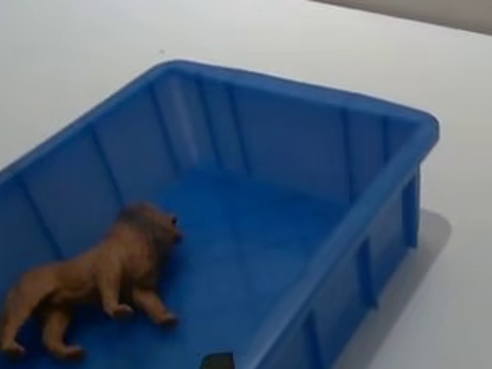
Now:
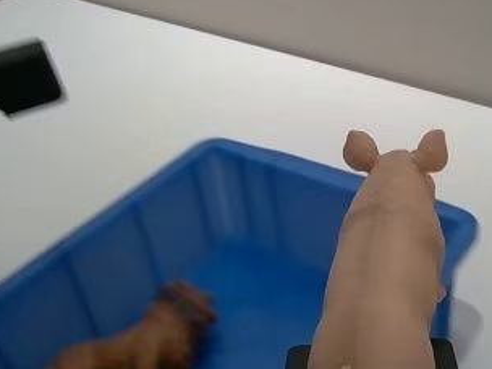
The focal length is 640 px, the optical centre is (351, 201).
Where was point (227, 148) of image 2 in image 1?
[185, 68]
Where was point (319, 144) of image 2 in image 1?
[287, 74]
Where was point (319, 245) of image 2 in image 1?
[284, 163]
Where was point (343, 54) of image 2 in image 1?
out of view
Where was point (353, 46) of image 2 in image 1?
out of view
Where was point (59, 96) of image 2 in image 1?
out of view
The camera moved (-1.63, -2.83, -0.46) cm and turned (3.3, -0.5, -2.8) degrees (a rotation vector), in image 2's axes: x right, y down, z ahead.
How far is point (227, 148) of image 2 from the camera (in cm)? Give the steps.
Match in image 1: (185, 68)
Lens distortion: small
With the camera's turn undone = (185, 68) rotated by (-3.3, 0.5, 2.8) degrees = (198, 99)
Shift in y = 99 - 148 = -49 px
Pixels from centre = 99 - 201 = -102 px
Depth = (focal length * move down - pixels from centre * move ahead) / shift = (640 * (-2.83) - (-102) * (-0.46)) / (-49) = (-1811.2 - 46.92) / (-49) = -1858.12 / (-49) = 37.9 cm
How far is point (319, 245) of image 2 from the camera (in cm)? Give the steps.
Match in image 1: (284, 163)
Lens distortion: small
With the camera's turn undone = (284, 163) rotated by (-3.3, 0.5, 2.8) degrees = (291, 197)
Shift in y = 197 - 245 = -48 px
Pixels from centre = 197 - 201 = -4 px
Depth = (focal length * move down - pixels from centre * move ahead) / shift = (640 * (-2.83) - (-4) * (-0.46)) / (-48) = (-1811.2 - 1.84) / (-48) = -1813.04 / (-48) = 37.8 cm
